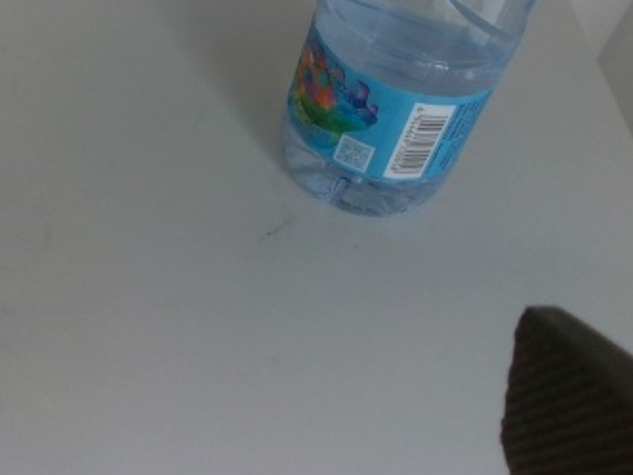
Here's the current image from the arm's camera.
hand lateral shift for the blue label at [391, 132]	Right 5 cm.
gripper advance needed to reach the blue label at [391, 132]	16 cm.
